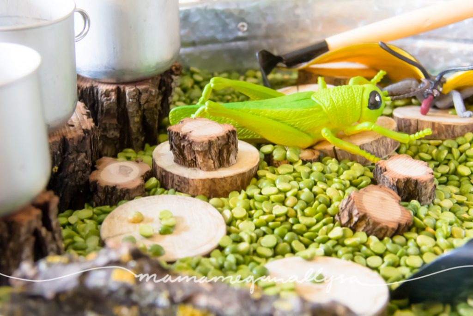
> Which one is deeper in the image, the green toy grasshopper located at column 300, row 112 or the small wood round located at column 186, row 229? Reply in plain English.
The green toy grasshopper is further.
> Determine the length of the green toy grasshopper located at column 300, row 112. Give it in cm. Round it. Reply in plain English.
That's around 12 centimeters.
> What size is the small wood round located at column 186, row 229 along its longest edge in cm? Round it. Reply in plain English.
I make the small wood round located at column 186, row 229 about 5 centimeters.
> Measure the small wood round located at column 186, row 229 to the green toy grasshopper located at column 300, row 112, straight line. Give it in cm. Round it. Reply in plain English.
Somewhere around 9 centimeters.
